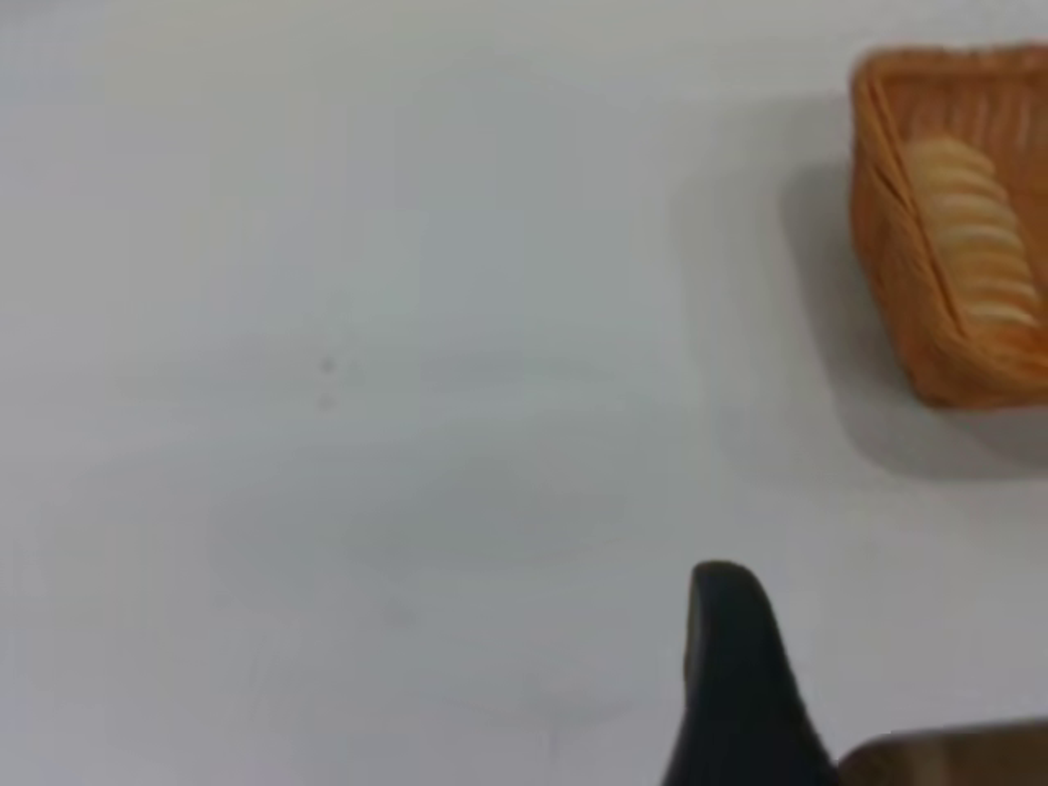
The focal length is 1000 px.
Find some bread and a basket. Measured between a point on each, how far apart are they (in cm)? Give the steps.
Bread: at (975, 230), depth ≈ 48.4 cm
Basket: at (917, 311), depth ≈ 44.9 cm
Gap in the image plane ≈ 5.8 cm
Depth gap = 48.4 − 44.9 = 3.5 cm
Distance = √(gap in the image plane² + depth gap²) = √(5.8² + 3.5²) = 6.8 cm
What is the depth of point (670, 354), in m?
0.51
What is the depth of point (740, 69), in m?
0.62
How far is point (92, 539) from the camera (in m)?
0.45
